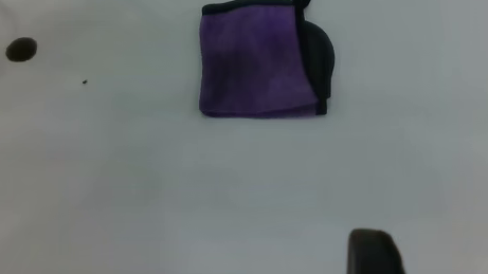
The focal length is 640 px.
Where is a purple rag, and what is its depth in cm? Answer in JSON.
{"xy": [266, 57], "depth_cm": 57.9}
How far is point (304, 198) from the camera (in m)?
0.513
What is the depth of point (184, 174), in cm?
52.9
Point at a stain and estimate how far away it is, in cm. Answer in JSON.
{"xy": [21, 50], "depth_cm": 60.8}
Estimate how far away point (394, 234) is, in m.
0.493
